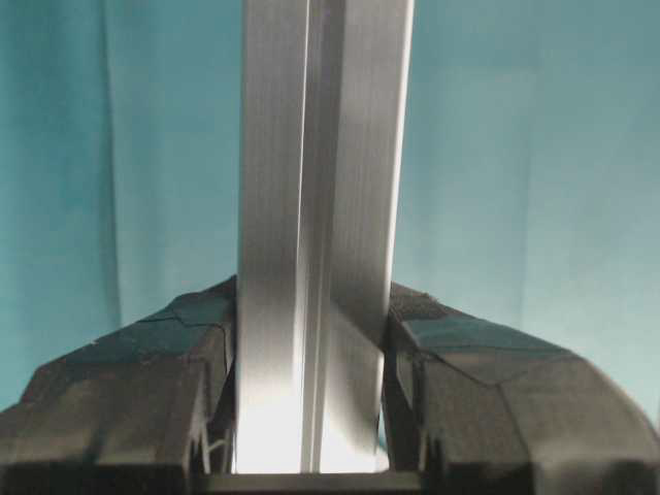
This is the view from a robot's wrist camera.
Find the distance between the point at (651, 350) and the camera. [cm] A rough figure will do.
~53 cm
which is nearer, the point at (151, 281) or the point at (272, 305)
the point at (272, 305)
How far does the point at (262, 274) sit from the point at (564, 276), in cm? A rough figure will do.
~45 cm
